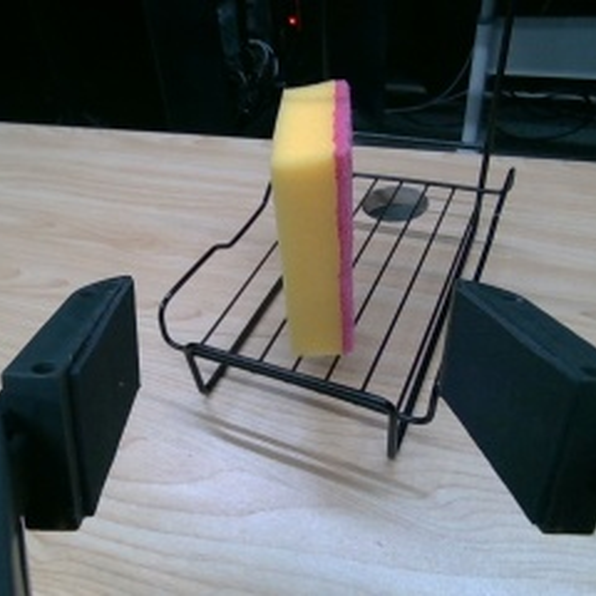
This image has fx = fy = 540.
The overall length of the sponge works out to 12.5 cm.
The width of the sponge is 3.0 cm.
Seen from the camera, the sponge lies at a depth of 21.0 cm.
